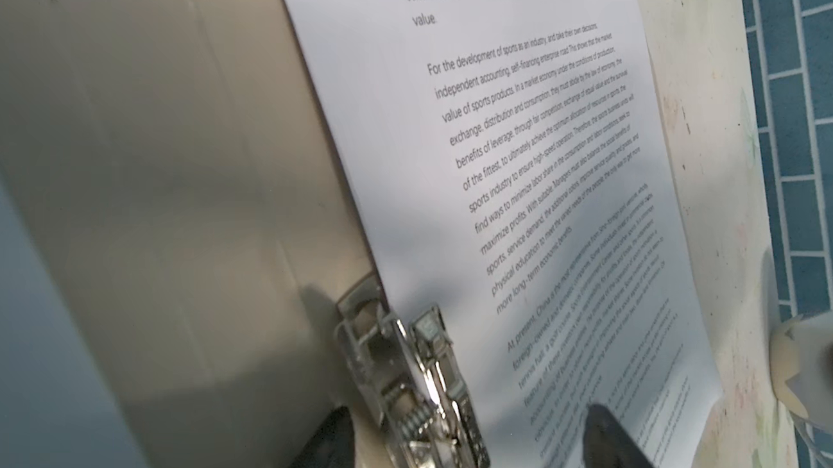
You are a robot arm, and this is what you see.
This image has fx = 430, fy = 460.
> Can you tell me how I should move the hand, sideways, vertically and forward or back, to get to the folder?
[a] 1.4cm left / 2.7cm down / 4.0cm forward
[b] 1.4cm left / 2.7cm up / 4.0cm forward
b
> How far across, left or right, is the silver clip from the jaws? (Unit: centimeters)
1.1cm left.
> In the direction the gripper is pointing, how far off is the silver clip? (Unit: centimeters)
1.2cm.
